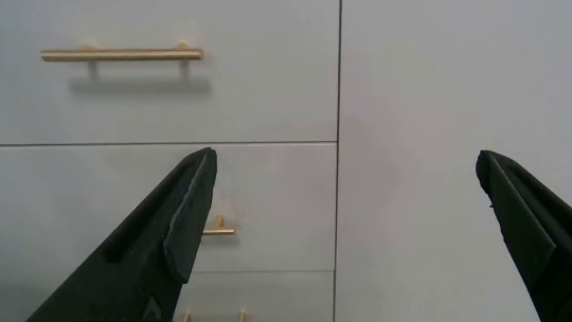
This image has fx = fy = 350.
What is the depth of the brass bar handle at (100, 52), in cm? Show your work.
Physical size ≈ 14.0 cm
Edge pixels: (40, 54), (202, 51)
Size in pixels = √((202 - 40)² + (54 - 51)²) = 162 px
Depth = focal length × physical size / size in pixels = 350 × 14.0 / 162 = 30.2 cm
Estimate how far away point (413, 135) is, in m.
0.407
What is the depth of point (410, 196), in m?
0.462
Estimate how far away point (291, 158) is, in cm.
41.7
